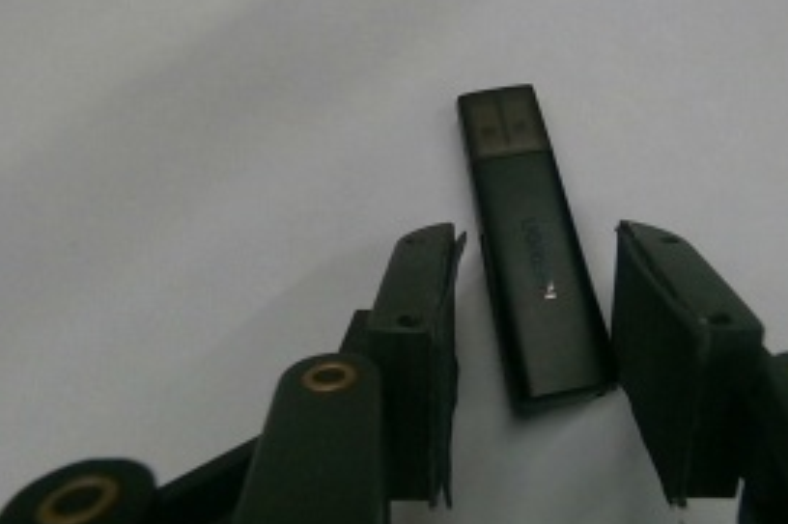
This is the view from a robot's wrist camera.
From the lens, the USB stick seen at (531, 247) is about 112 mm away.
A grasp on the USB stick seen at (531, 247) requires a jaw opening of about 17 mm.
